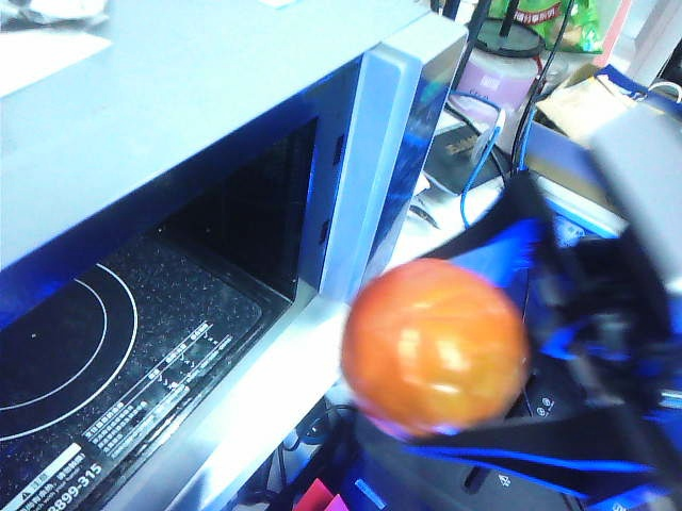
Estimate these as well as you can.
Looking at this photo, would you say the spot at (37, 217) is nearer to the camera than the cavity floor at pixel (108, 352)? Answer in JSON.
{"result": true}

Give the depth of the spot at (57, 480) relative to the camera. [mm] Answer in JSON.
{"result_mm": 296}

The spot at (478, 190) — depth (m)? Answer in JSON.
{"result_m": 0.654}

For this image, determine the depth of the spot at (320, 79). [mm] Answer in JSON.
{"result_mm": 248}

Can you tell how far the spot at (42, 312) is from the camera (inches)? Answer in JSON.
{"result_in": 14.5}

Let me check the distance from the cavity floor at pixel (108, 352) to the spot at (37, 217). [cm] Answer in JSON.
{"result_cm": 23.3}

